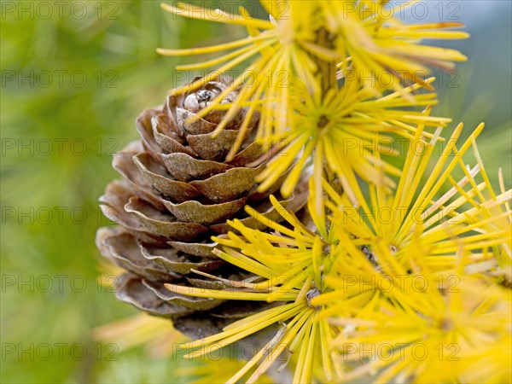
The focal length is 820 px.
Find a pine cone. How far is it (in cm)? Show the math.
Location: (183, 209)
Edges: (168, 317), (206, 84)
Span in the image = √((206 - 168)² + (317 - 84)²) = 236 px
Actual span ≈ 3.0 cm
Depth = focal length × actual span / span in the image = 820 × 3.0 / 236 = 10.4 cm
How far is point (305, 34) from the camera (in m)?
0.080
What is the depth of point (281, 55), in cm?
8.4
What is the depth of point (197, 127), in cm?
10.0
